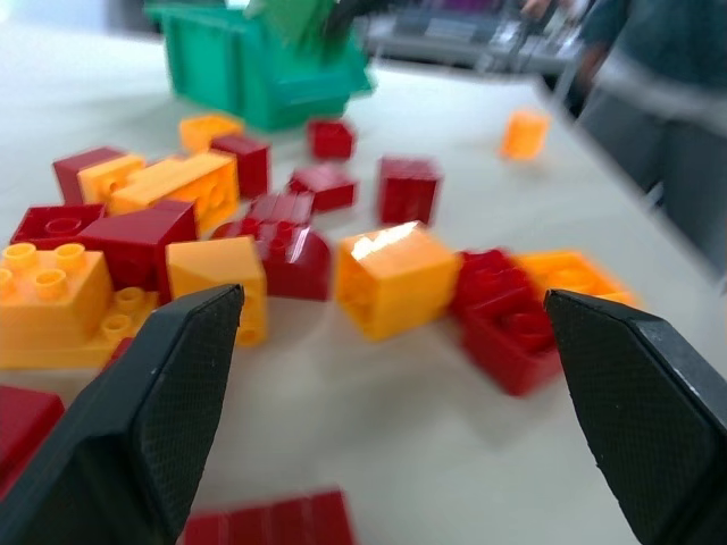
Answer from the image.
the point at (131,309) vs the point at (251,128) closest = point at (131,309)
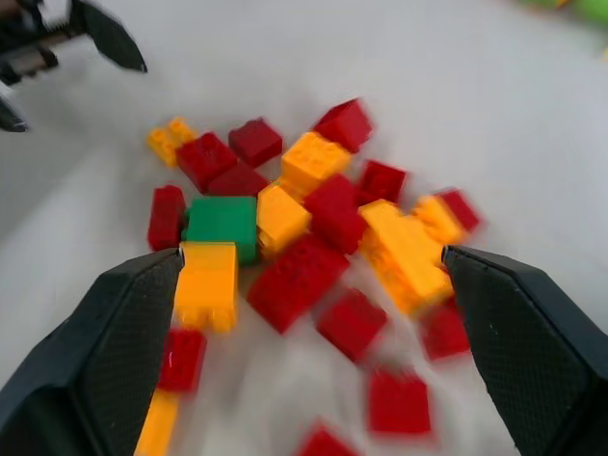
the point at (582,326) vs the point at (425,349) closest = point at (582,326)
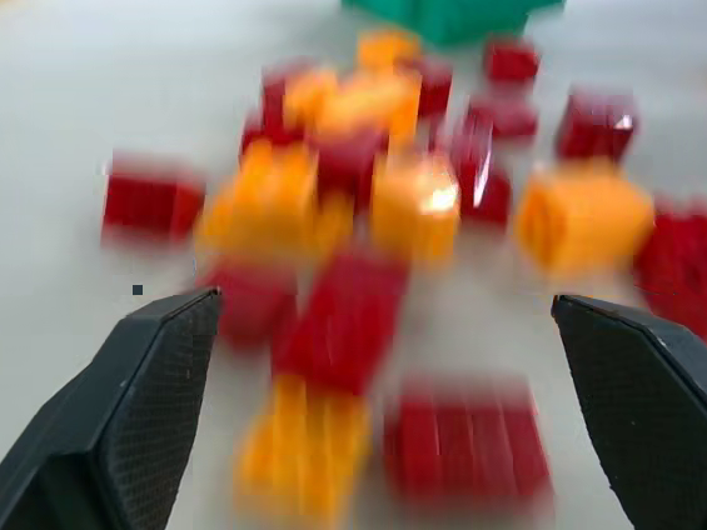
the point at (208,276) vs the point at (330,325) closest = point at (330,325)
